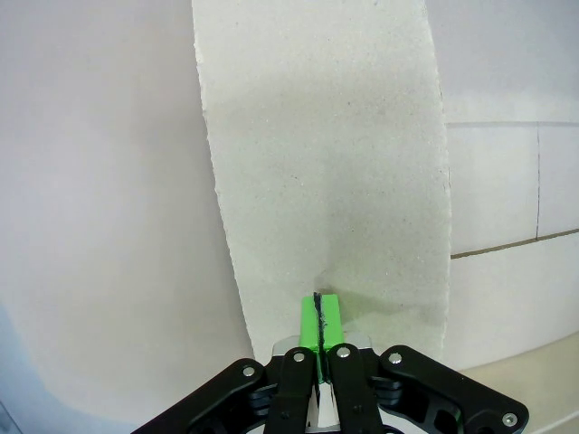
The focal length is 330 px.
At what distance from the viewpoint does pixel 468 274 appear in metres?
0.230

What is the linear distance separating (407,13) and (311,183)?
0.084 metres

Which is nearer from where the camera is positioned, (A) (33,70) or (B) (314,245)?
(B) (314,245)

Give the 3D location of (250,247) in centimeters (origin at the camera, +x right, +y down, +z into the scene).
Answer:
(-1.7, 1.3, 15.2)

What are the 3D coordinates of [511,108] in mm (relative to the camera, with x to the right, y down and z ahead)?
(168, -83, 193)

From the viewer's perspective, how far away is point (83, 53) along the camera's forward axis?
0.710 ft

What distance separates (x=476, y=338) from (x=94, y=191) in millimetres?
359

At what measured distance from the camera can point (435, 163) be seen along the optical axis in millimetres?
124

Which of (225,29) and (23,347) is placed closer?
(225,29)

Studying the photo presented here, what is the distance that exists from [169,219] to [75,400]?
13.29 inches

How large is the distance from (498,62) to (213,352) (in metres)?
0.338

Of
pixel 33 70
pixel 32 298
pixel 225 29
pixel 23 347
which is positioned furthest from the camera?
pixel 23 347

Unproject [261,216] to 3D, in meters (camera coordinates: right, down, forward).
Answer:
(-0.011, -0.001, 0.146)

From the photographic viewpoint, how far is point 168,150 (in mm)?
232

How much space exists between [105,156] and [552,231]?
0.381 metres

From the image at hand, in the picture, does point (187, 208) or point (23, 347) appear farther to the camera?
point (23, 347)

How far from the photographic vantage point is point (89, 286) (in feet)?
0.904

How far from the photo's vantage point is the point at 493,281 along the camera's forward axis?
0.230 metres

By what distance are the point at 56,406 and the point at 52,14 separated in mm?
525

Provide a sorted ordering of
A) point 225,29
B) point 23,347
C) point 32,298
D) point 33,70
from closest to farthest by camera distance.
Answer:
point 225,29, point 33,70, point 32,298, point 23,347

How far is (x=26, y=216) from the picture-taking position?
0.266m

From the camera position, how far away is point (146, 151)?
234 millimetres

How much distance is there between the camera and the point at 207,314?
0.872ft
